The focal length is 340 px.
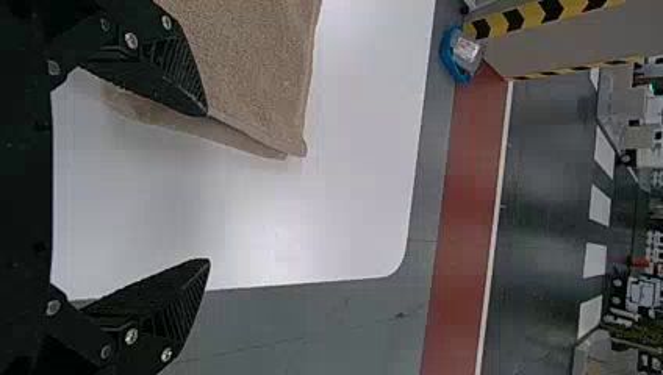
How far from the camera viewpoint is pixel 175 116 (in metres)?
0.241

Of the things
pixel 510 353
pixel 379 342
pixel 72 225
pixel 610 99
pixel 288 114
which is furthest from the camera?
pixel 610 99

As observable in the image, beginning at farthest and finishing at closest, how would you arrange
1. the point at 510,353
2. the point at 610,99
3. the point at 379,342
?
the point at 610,99 → the point at 510,353 → the point at 379,342

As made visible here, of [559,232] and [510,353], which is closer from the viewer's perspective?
[510,353]

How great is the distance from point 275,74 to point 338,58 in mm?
91

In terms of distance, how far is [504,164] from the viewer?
279.8 centimetres

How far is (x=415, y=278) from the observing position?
1.955 meters

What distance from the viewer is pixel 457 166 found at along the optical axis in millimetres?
2256

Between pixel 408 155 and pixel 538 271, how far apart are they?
3.879m

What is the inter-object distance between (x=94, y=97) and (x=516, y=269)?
11.651 ft

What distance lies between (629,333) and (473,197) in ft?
20.758

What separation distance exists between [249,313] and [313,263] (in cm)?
97.9

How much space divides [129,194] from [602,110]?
6752 mm

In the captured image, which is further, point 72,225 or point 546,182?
point 546,182

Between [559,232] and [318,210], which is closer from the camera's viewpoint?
[318,210]

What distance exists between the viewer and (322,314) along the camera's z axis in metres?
1.448

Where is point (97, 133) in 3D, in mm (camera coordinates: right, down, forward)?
(-155, -34, 218)

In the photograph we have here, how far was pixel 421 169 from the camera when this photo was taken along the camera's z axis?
1.949 metres

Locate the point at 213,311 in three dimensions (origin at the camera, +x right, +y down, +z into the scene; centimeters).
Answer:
(-40.6, 41.5, 111.4)

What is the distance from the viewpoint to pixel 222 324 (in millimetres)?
1138

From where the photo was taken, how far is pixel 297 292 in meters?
1.347

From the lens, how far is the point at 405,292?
1.887m

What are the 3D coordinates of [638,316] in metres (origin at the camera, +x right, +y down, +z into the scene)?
(6.041, 2.610, 6.744)
